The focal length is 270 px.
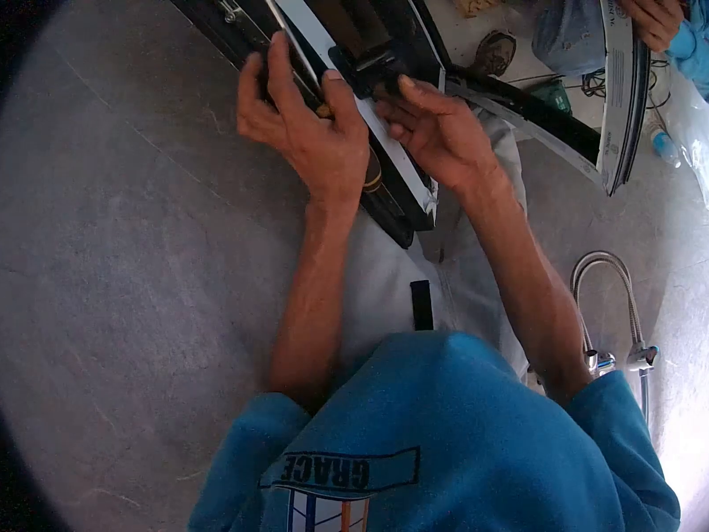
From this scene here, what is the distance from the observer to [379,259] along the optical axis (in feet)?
1.151

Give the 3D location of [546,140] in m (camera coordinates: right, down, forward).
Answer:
(0.338, -0.229, 0.361)

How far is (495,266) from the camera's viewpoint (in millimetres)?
252

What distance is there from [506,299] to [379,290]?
155 millimetres

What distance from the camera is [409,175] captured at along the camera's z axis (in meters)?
0.302

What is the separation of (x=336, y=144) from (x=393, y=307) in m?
0.222

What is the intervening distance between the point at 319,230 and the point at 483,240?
0.520 ft

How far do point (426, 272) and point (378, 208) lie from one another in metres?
0.119

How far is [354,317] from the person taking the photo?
0.320 m

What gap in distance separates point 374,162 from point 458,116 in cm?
9.2

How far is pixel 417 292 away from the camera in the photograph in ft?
1.146

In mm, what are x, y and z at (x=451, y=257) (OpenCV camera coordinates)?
(155, -13, 418)

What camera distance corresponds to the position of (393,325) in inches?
13.09

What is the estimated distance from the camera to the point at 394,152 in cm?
27.6

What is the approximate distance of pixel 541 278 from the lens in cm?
21.8

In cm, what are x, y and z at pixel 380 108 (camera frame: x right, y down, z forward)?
(2.2, -15.9, 24.2)

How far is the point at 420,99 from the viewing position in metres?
0.201
